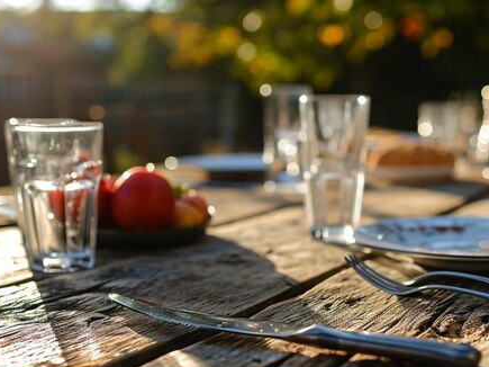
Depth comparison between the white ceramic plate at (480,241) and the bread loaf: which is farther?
bread loaf

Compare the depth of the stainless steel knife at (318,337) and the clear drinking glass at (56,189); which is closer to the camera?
stainless steel knife

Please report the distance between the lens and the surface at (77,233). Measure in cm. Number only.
98.5

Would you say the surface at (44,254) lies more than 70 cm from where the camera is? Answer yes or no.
yes

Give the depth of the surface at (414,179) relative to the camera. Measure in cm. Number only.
162.9

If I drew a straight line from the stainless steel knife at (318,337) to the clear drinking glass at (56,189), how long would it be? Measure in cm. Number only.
32.3

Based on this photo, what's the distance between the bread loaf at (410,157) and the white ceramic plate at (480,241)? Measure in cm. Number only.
58.0

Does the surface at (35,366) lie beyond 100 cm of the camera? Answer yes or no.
no

